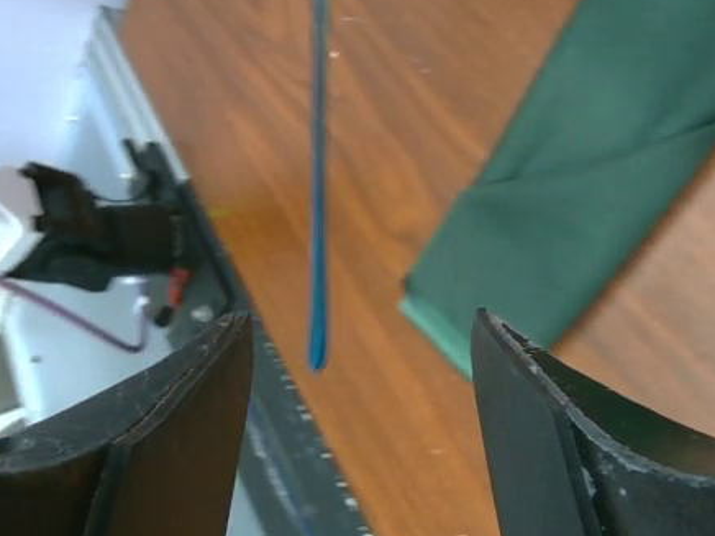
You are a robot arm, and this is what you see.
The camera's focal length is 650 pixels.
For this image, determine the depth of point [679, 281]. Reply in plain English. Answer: The distance between the lens and point [679, 281] is 275 mm.
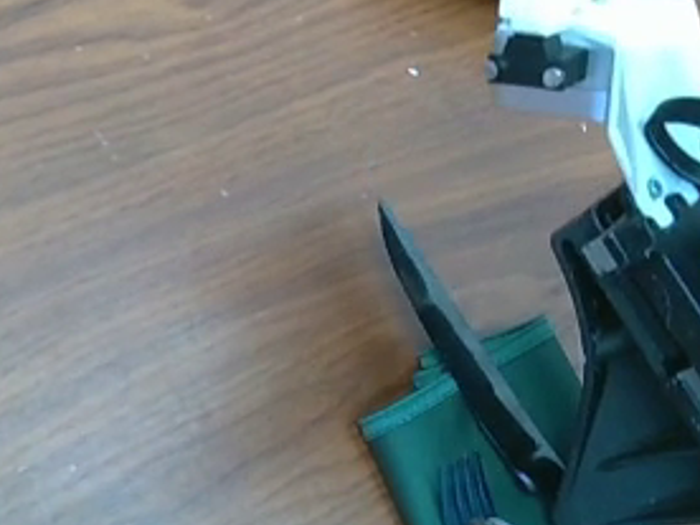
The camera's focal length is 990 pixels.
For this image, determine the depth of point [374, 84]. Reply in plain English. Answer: The distance between the lens and point [374, 84] is 424 mm.
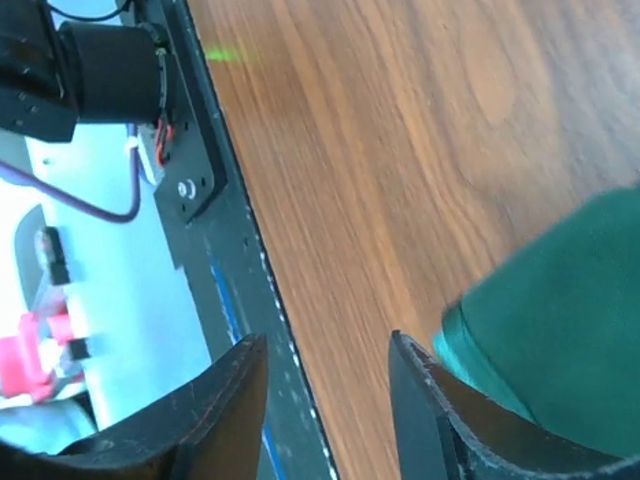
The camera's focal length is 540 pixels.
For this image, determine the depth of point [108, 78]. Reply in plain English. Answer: The distance between the lens and point [108, 78] is 341 mm.
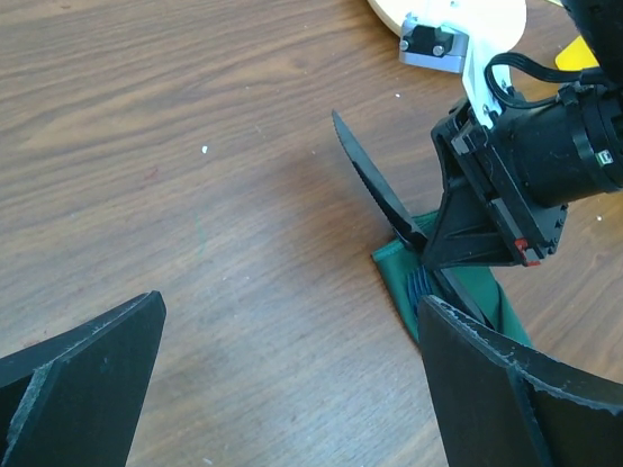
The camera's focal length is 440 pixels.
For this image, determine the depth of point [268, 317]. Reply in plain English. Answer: The distance between the lens and point [268, 317] is 312 mm.
